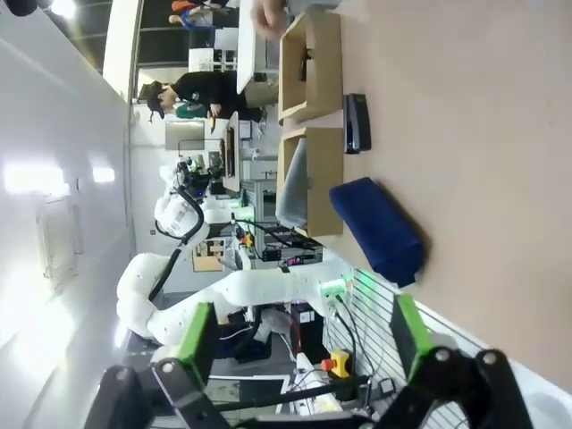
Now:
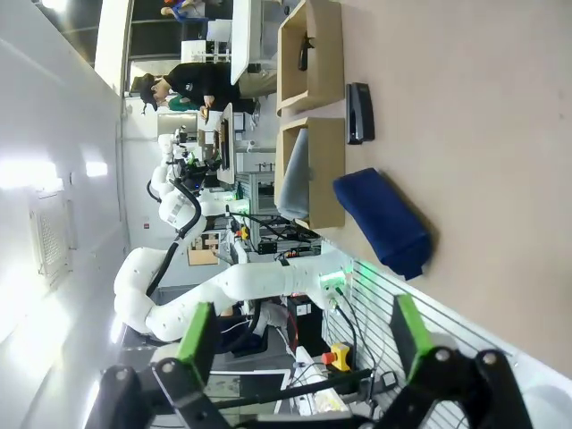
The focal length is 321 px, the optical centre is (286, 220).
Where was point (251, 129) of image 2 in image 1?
[258, 137]
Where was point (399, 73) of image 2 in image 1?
[393, 84]
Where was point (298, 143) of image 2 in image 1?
[297, 153]
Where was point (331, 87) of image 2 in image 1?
[328, 97]
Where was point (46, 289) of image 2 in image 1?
[50, 292]
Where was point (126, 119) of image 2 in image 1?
[134, 126]
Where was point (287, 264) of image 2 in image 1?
[287, 271]
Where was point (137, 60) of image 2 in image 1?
[145, 67]
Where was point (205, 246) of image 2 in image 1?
[210, 252]
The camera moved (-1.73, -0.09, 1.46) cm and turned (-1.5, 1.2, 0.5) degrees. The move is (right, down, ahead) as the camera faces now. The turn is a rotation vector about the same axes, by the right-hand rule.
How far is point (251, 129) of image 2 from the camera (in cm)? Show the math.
In image 1: (258, 137)
Lens distortion: small
Corrected for the turn = (258, 137) rotated by (1.5, -1.2, -0.5) degrees = (250, 128)
Parallax in x = 250 - 251 = -1 px, too small to triangulate
Depth by eye ~ 480.2 cm
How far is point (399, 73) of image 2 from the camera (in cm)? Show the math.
In image 1: (393, 84)
Lens distortion: too large to triangulate
Depth by eye ~ 47.2 cm
